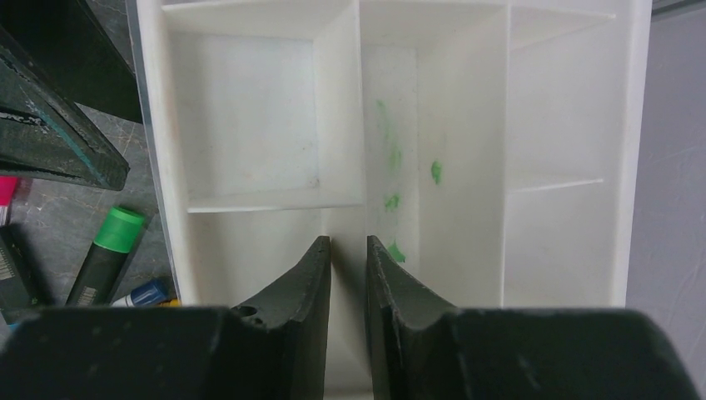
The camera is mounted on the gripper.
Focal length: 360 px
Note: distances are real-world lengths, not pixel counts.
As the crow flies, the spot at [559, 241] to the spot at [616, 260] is 24 millimetres.
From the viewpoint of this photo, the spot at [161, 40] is 110 millimetres away.
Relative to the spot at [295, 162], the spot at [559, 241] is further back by 24 millimetres.
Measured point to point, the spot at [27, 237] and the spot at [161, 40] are 272 millimetres apart.
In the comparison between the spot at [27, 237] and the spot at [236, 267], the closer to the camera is the spot at [236, 267].
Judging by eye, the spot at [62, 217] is 288 millimetres from the camera.
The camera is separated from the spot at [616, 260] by 155 millimetres.
